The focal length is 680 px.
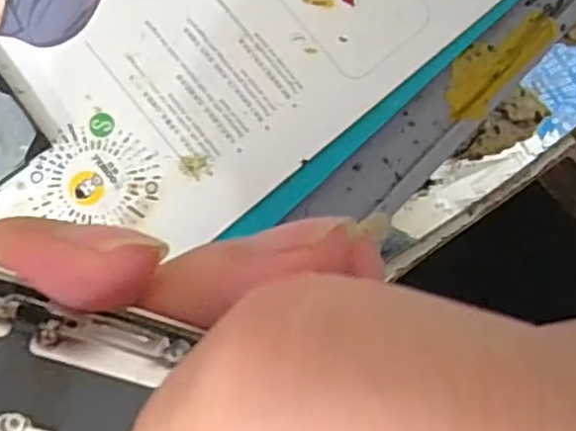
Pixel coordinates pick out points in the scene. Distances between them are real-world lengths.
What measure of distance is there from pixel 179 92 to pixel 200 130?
0.038 ft

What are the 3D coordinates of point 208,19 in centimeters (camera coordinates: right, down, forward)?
(-2.1, -5.2, 17.4)

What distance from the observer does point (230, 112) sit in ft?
0.571

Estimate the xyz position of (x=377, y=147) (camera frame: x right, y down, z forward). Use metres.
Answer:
(0.025, -0.019, 0.186)

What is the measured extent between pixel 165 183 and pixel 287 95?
39mm

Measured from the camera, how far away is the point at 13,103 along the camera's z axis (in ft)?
0.543

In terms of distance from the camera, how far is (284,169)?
0.176 m

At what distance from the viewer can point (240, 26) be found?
0.574 feet

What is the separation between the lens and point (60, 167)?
17.1 cm

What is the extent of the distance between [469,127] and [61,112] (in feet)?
0.356

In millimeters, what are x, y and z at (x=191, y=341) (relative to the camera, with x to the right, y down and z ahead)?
(-16, 20, 112)

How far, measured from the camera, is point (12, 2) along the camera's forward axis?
17.0cm

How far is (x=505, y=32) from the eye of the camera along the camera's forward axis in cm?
18.8

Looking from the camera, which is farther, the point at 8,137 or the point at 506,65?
the point at 506,65

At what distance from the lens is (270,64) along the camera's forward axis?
0.175 m

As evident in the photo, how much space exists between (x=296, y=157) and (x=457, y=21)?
2.29 inches

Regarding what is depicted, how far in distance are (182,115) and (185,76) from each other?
0.010 metres

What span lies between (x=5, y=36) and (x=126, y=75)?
0.106 ft

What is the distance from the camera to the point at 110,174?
0.563ft
